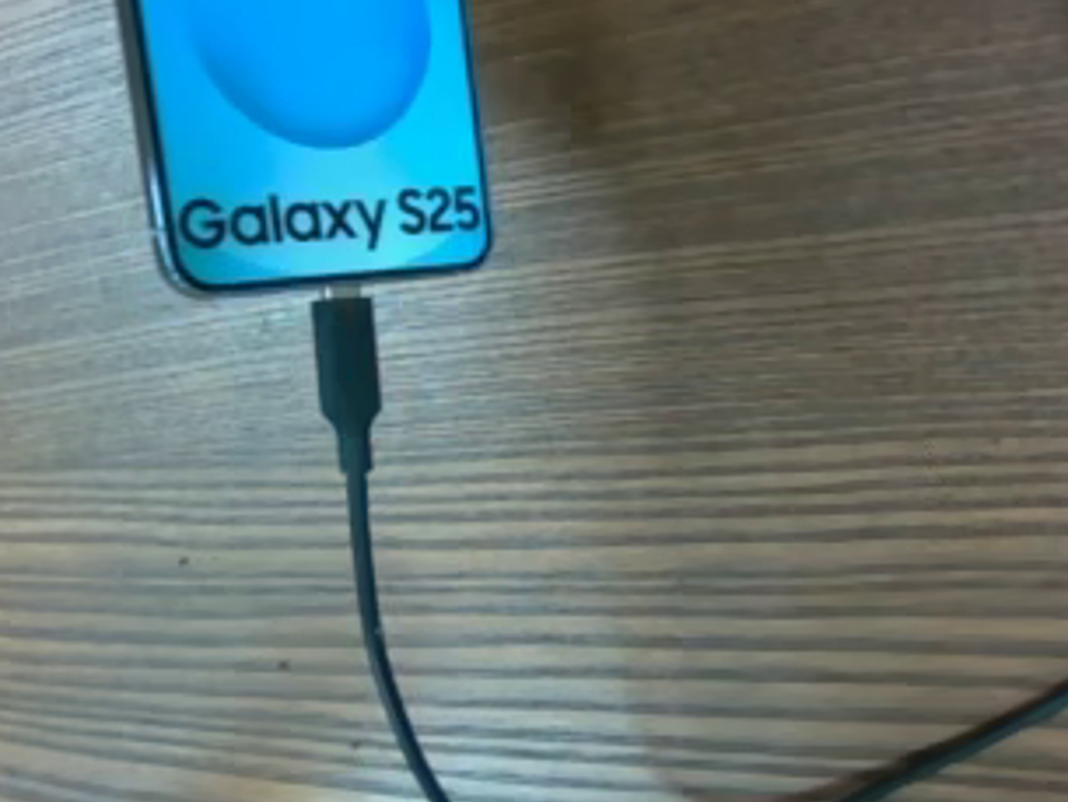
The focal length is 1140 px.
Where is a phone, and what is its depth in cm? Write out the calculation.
Position in the image: (299, 47)
Opposite edges: (137, 105), (470, 65)
Apparent size = √((470 − 137)² + (105 − 65)²) = 335 px
True size ≈ 6.2 cm
Depth = focal length × true size / apparent size = 1140 × 6.2 / 335 = 21.1 cm
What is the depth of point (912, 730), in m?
0.261
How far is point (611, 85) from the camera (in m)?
0.259
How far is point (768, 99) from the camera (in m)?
0.246
